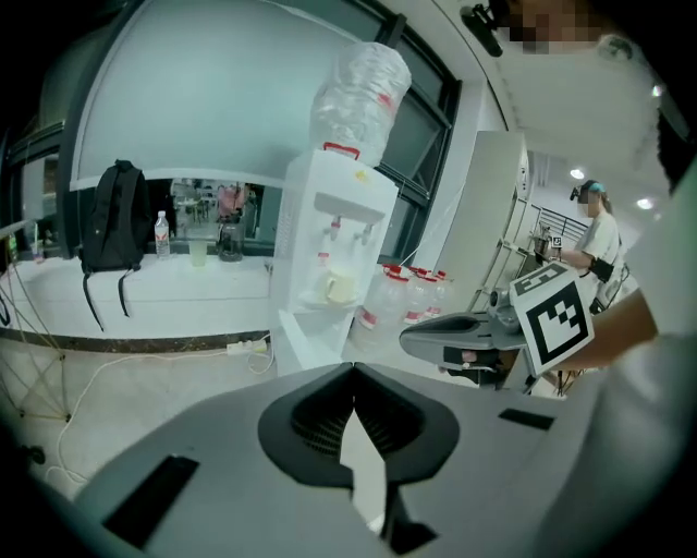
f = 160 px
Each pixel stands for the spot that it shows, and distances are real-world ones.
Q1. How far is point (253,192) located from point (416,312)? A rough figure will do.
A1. about 1271 millimetres

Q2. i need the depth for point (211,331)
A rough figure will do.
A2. about 609 millimetres

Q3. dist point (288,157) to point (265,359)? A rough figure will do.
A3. about 1086 millimetres

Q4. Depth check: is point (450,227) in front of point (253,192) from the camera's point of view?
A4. no

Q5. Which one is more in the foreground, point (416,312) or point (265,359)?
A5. point (265,359)

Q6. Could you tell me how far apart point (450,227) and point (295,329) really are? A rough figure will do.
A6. about 1468 millimetres

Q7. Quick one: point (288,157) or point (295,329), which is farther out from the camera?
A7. point (288,157)

